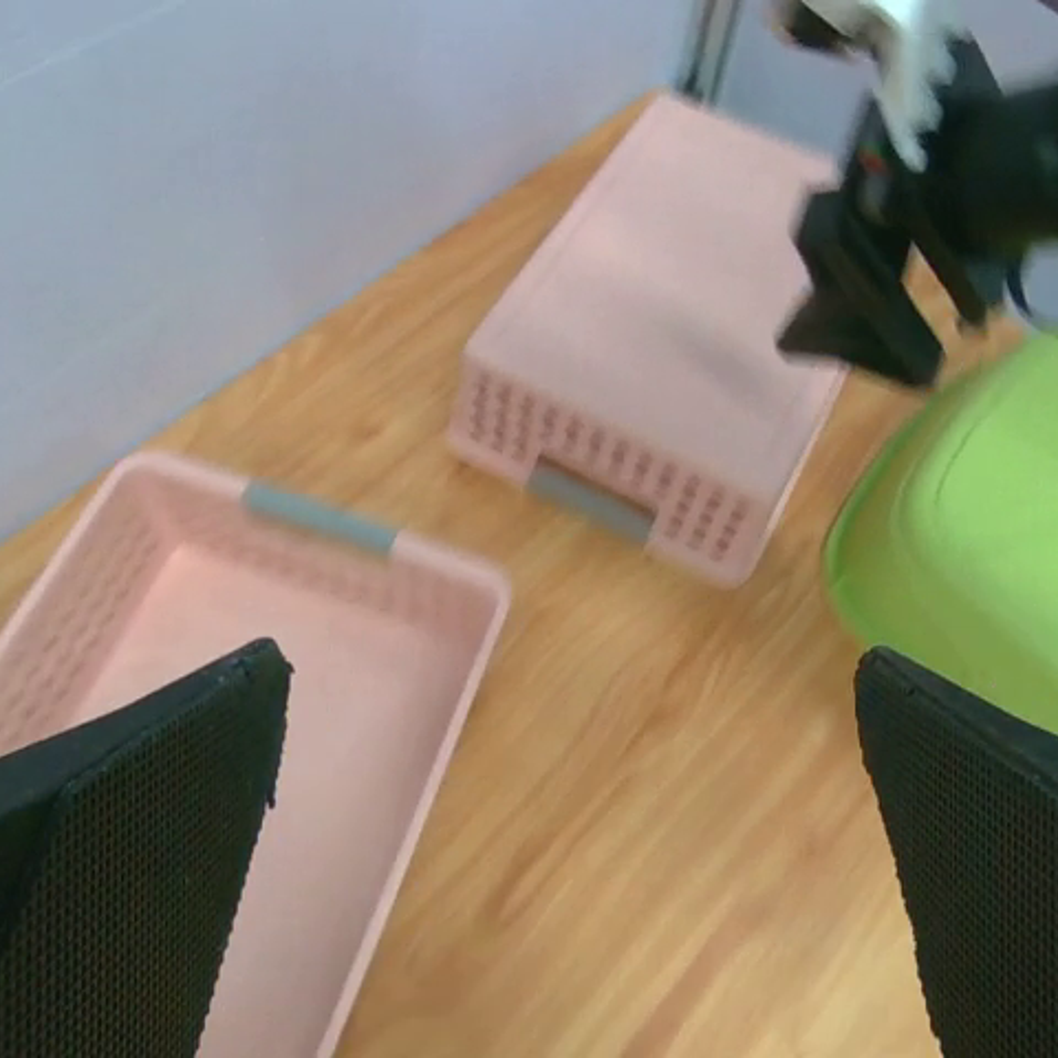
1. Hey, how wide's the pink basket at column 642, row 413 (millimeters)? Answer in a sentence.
The estimated width of the pink basket at column 642, row 413 is 191 mm.
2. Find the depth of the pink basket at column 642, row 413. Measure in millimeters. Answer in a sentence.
The pink basket at column 642, row 413 is at a depth of 518 mm.
